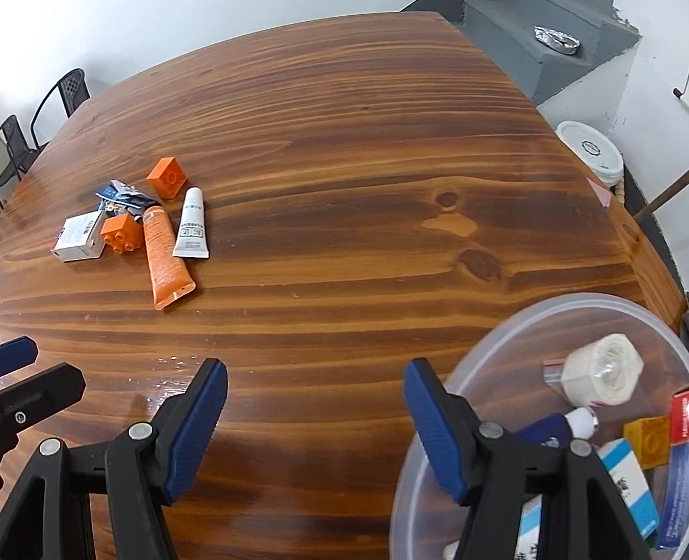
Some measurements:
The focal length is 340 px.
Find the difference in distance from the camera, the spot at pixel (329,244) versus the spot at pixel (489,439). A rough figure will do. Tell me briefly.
17 cm farther.
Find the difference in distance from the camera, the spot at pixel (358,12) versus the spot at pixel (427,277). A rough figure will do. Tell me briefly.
116 cm farther.
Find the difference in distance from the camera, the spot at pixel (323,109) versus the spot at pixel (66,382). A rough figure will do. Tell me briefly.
24 cm farther.
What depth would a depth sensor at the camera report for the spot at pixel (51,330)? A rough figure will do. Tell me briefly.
23 cm.
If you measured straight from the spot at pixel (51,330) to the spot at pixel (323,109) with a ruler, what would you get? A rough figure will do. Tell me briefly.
My estimate is 38 cm.
